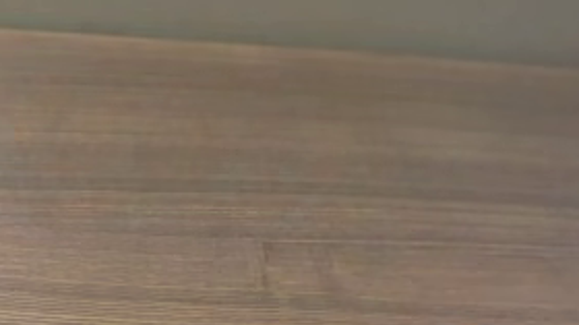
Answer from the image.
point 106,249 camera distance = 36.0 centimetres
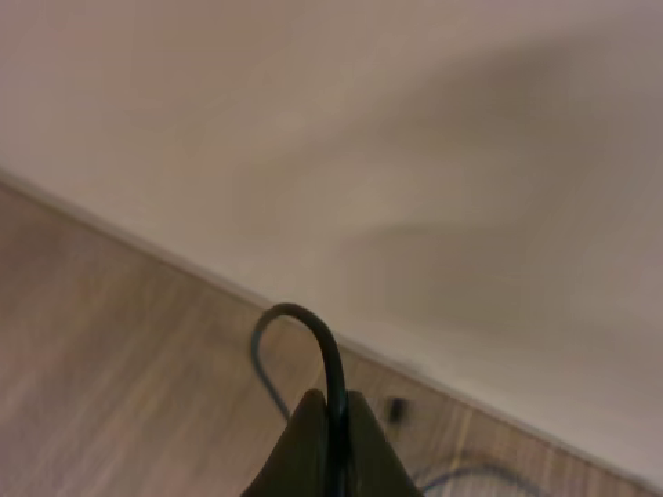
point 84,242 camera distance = 41.0 centimetres
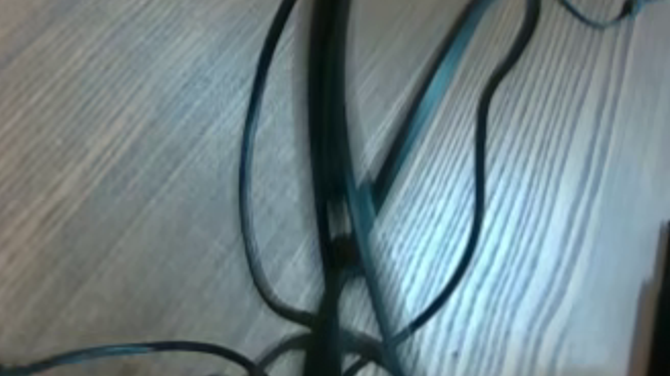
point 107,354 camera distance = 23.8 centimetres
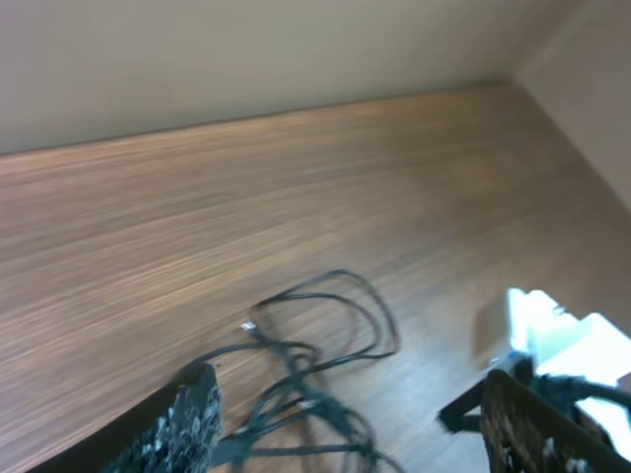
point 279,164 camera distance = 48.5 centimetres
